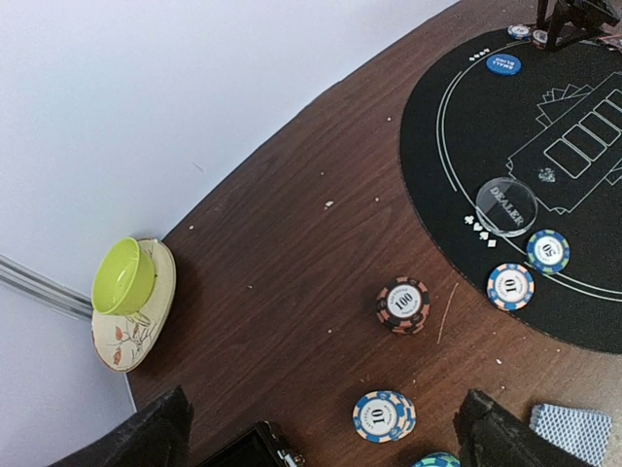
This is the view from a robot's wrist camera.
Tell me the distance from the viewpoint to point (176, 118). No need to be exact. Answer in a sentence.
Relative to the camera, point (176, 118) sits at a depth of 15 inches.

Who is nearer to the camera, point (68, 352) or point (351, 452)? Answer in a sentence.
In the depth comparison of point (68, 352) and point (351, 452), the closer one is point (351, 452).

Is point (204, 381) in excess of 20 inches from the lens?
No.

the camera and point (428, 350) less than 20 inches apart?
Yes.

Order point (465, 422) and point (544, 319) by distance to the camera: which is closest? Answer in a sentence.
Out of point (465, 422) and point (544, 319), closest to the camera is point (465, 422).

